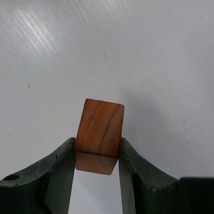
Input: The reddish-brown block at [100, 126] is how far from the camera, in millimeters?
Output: Around 135 mm.
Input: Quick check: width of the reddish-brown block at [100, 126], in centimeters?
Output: I'd say 3.0 cm.
